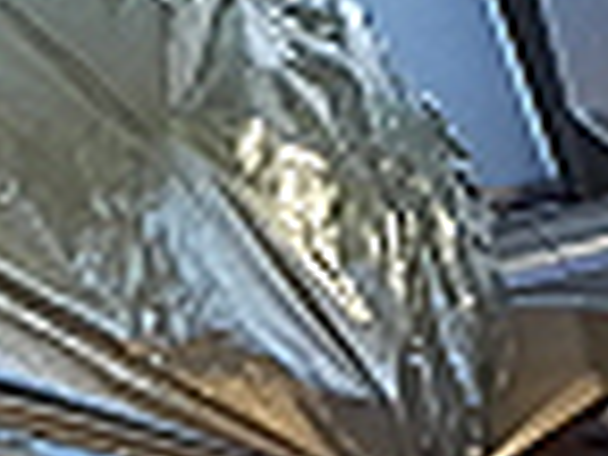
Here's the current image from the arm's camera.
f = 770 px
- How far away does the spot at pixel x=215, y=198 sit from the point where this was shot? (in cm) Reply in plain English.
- From the viewpoint of this photo, the spot at pixel x=215, y=198 is 14.9 cm away.
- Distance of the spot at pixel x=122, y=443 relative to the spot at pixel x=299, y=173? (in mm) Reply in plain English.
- Measured point to point, the spot at pixel x=299, y=173 and the spot at pixel x=122, y=443 are 61 mm apart.
